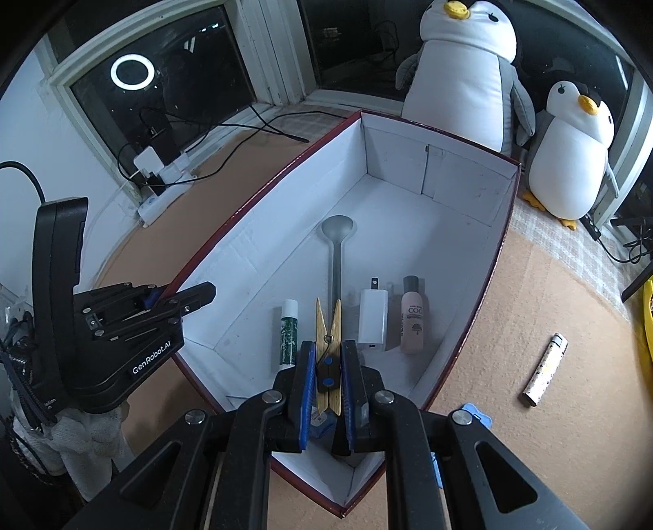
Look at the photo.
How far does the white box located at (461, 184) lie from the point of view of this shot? roughly 9.6 in
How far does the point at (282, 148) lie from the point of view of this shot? roughly 15.8 in
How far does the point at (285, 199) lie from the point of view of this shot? roughly 9.0 in
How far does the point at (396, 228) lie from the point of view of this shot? roughly 10.9 in
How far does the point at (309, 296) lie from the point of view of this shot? roughly 10.0 in
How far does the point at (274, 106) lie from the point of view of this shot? roughly 20.0 in
